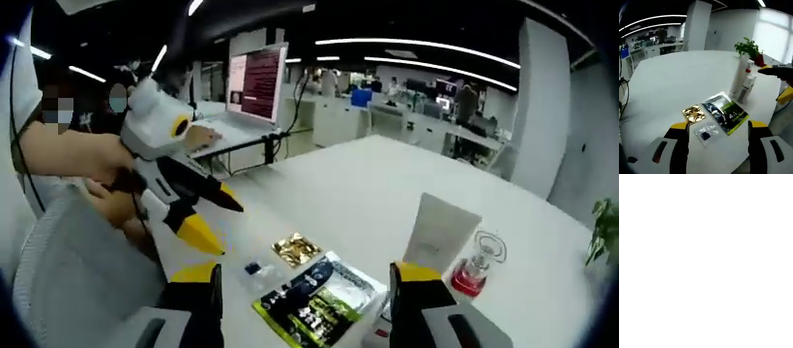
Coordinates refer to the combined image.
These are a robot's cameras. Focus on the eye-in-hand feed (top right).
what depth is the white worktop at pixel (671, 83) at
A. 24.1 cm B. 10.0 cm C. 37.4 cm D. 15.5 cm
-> C. 37.4 cm
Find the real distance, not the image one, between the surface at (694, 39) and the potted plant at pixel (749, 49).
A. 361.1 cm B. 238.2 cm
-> B. 238.2 cm
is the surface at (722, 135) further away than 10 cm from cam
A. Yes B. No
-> A. Yes
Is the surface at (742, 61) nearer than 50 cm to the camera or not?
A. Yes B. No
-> A. Yes
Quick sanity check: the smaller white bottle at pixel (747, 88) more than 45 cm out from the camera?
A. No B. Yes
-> A. No
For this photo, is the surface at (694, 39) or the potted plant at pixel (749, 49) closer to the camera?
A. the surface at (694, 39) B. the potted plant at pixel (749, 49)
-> B. the potted plant at pixel (749, 49)
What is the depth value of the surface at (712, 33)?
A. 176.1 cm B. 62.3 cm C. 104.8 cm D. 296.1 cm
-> D. 296.1 cm
